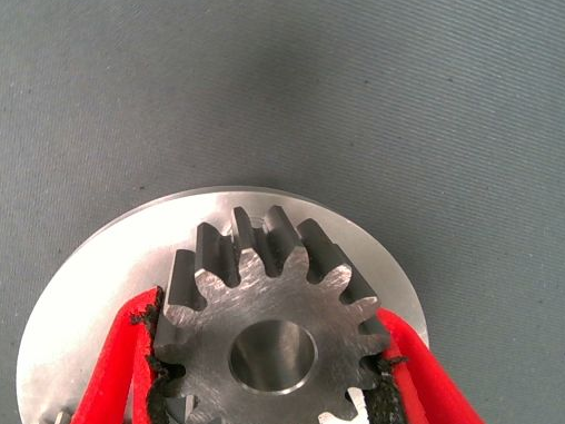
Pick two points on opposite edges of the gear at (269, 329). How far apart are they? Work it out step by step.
Physical size: about 3.8 cm
Edges: (164, 304), (373, 354)
Size in pixels = sqrt((373 - 164)^2 + (354 - 304)^2) = 215 px
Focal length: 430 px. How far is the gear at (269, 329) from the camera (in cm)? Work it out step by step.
Distance = focal length * physical size / size in pixels = 430 * 3.8 / 215 = 7.6 cm
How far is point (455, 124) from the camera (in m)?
0.132
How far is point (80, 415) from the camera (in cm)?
6.3
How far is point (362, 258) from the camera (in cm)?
13.5
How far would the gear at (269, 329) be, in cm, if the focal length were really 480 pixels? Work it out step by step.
Distance = focal length * physical size / size in pixels = 480 * 3.8 / 215 = 8.5 cm
